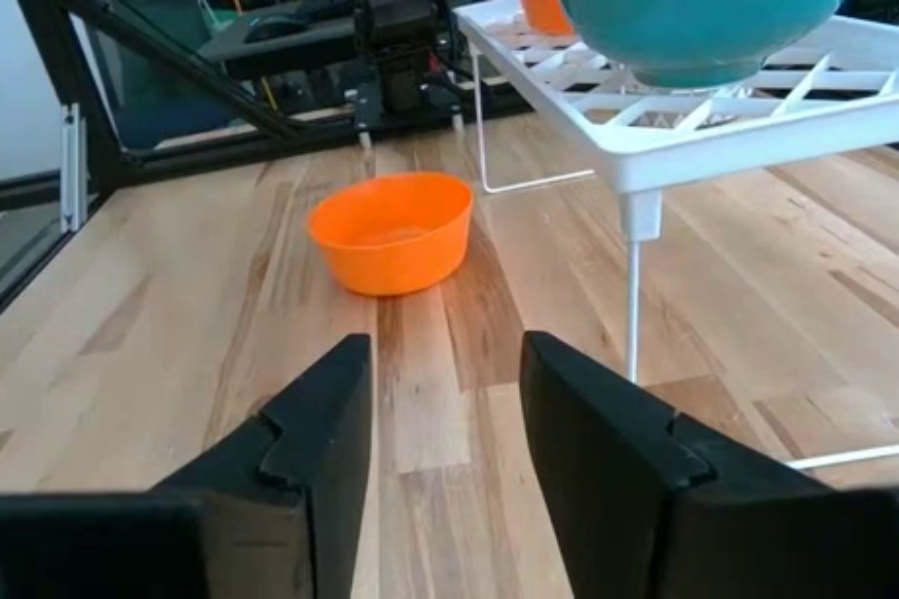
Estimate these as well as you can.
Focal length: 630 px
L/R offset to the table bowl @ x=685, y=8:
Right by 8.6 centimeters
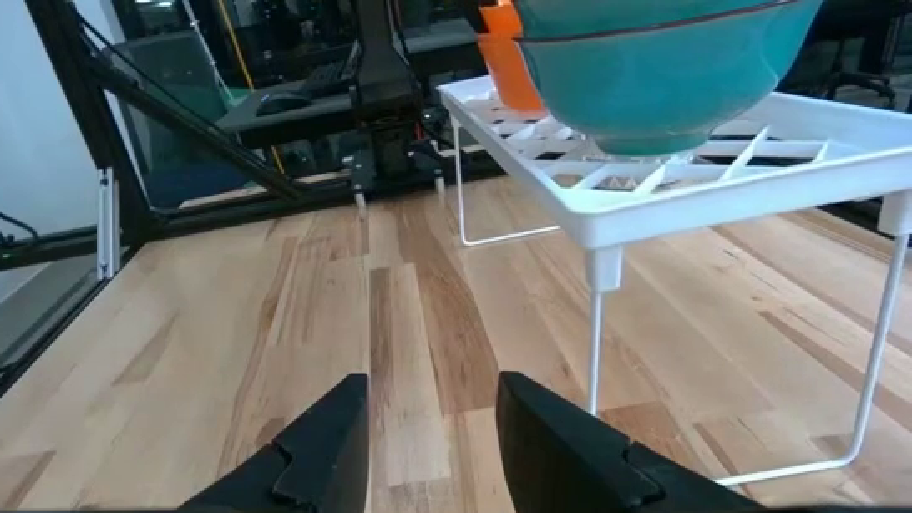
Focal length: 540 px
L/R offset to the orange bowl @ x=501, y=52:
Right by 6.7 centimeters
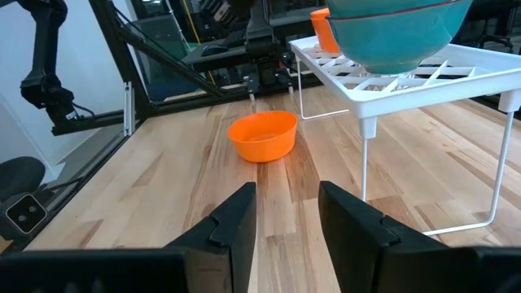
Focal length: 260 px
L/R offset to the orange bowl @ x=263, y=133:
Left by 1.4 centimeters
